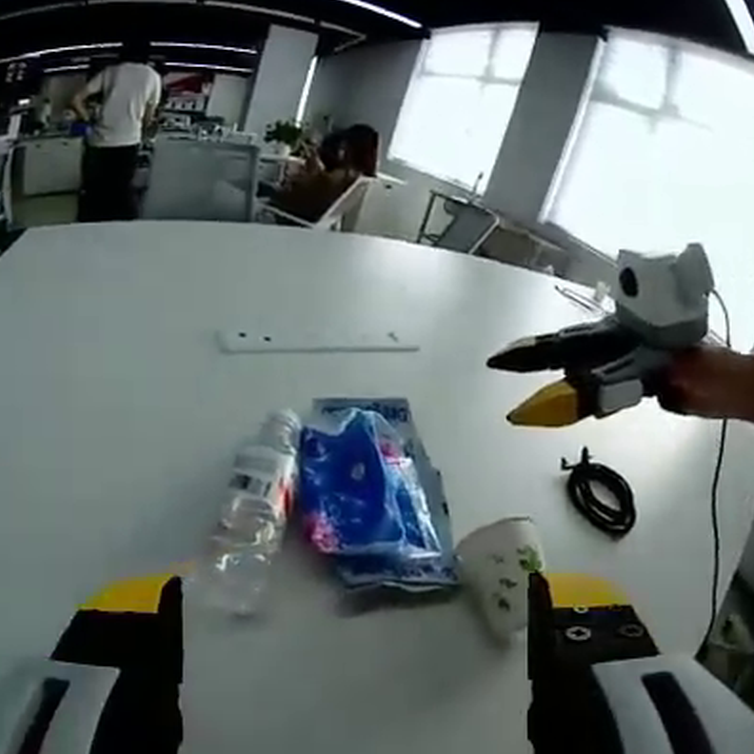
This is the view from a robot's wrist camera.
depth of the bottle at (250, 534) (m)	0.24
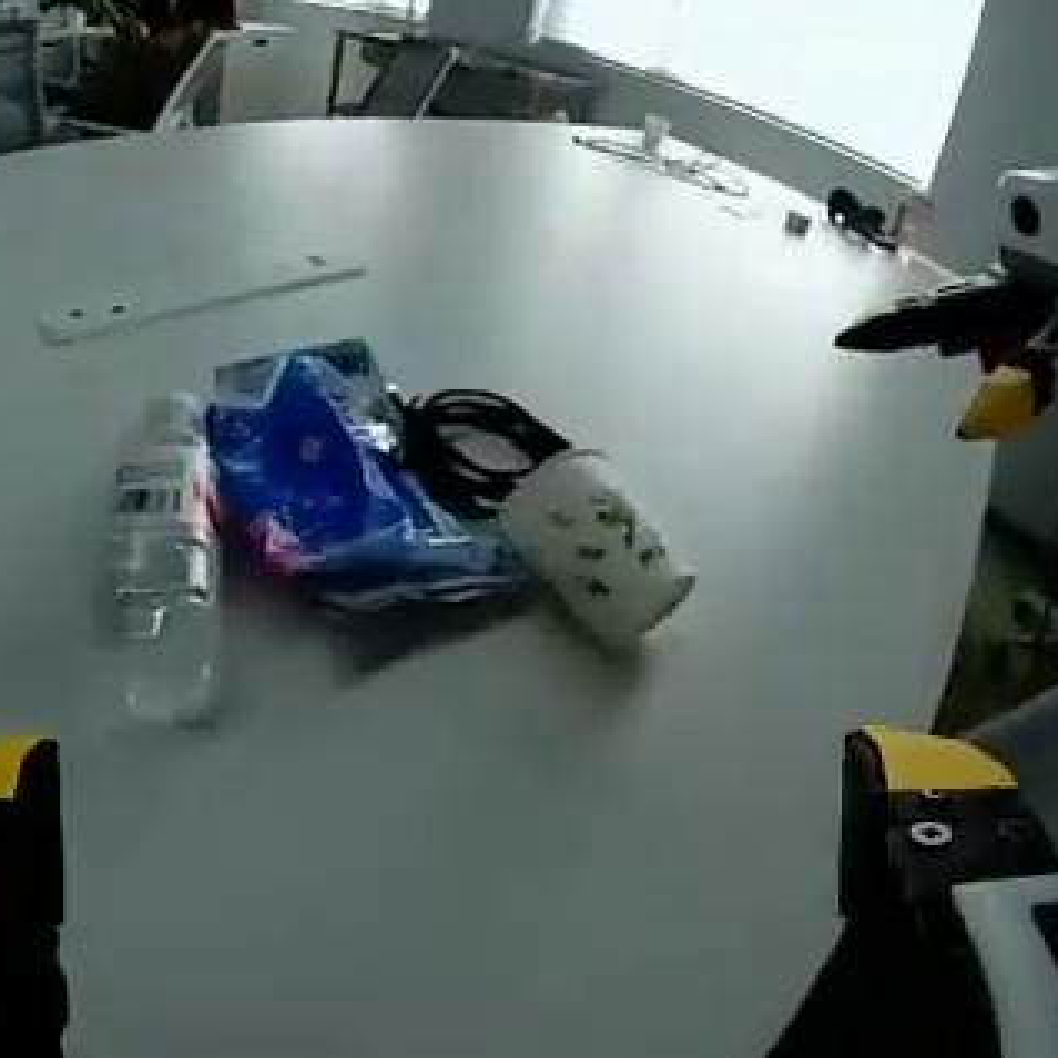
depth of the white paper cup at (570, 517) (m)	0.32
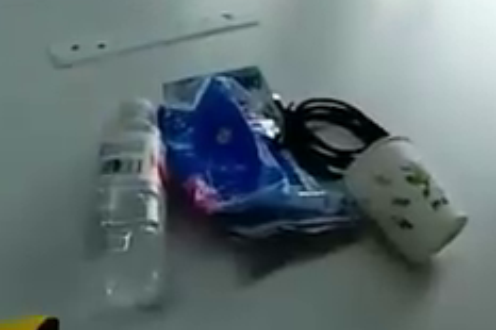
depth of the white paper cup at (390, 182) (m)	0.32
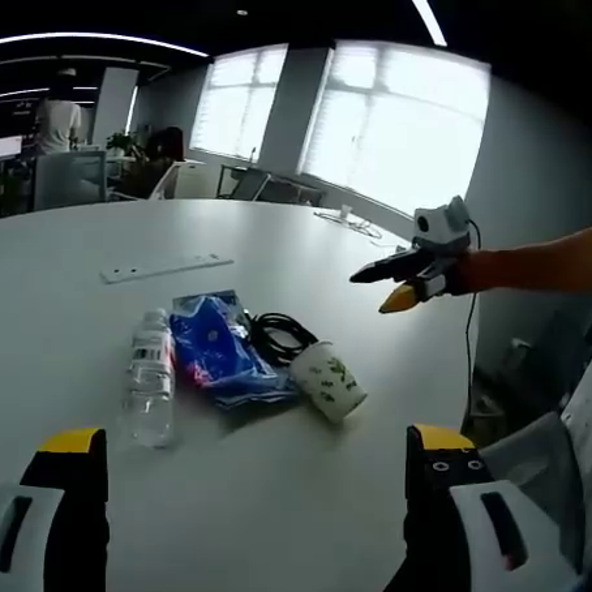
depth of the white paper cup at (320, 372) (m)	0.30
